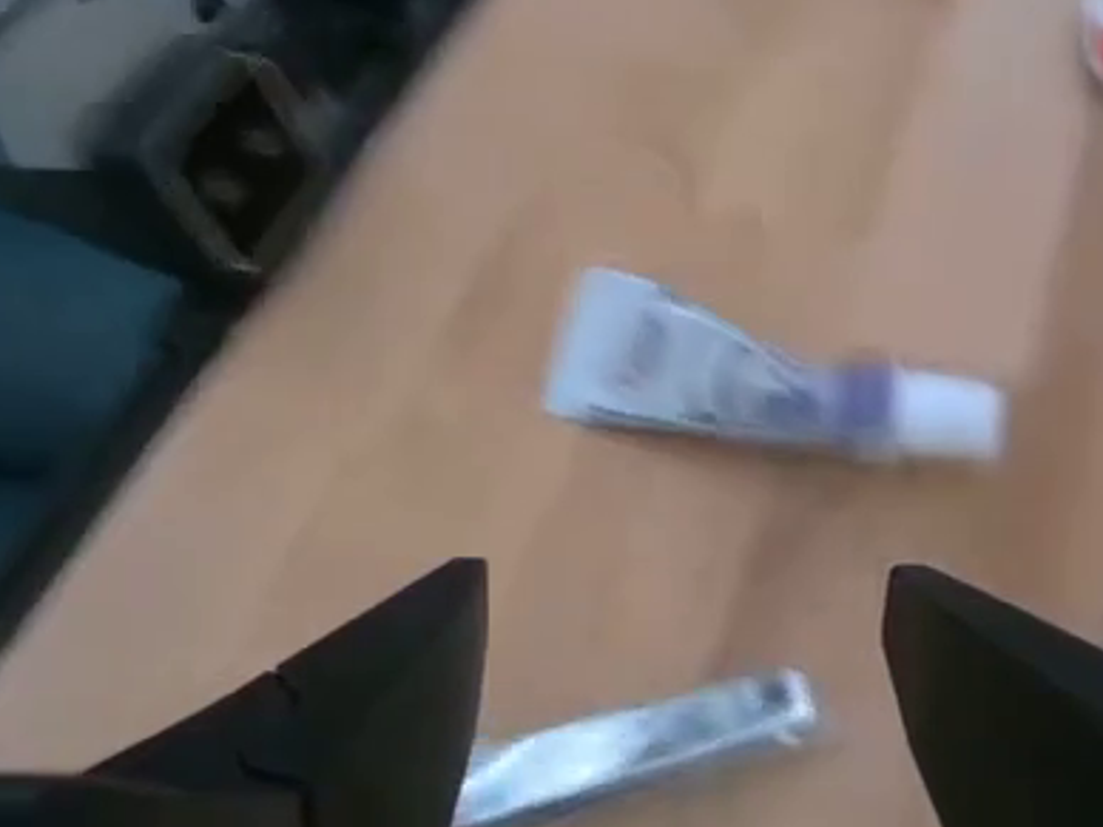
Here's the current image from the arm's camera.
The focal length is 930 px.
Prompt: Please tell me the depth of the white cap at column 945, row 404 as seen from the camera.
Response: 18.4 cm

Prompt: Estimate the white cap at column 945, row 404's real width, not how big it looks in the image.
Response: 1.6 cm

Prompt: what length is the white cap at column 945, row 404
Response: 2.3 cm

